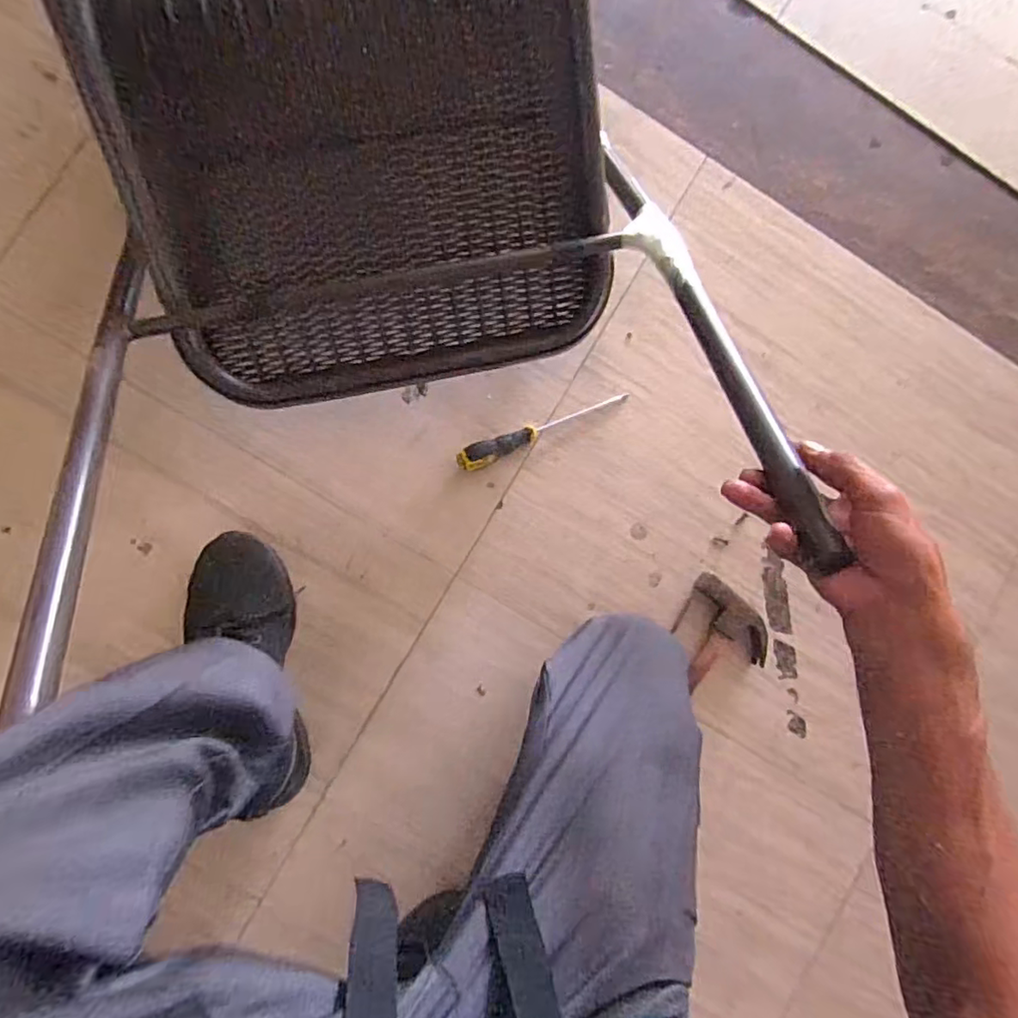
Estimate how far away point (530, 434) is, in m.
0.647
